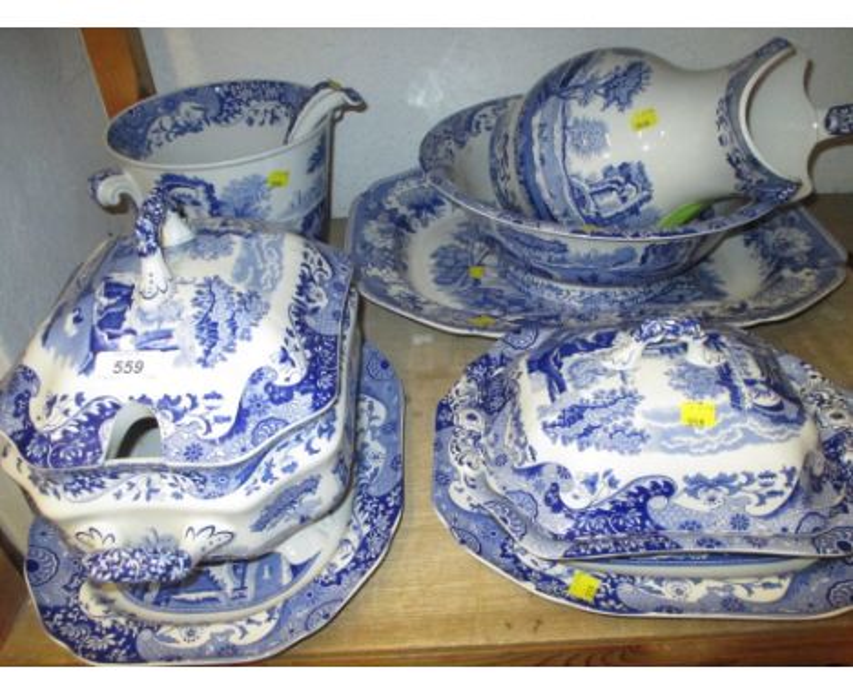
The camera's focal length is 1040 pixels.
I'm wondering how far the blue and white plate @ 245,578 is from the tureen lid @ 647,409. Answer in metres. Just the number.
0.316
I'm trying to tell which is farther from the camera, the blue and white plate @ 245,578 or the handle on covered dish @ 155,560.
blue and white plate
Is it more than 2 meters from the camera to the tureen lid @ 647,409?
No
How far does the camera sit from the point at 750,591? Answer in metres. Just the number.
0.731
Roughly how far is the point at 750,591 from the handle on covered dish @ 155,560 in the actual scene? Answer in metres. Just the number.
0.405
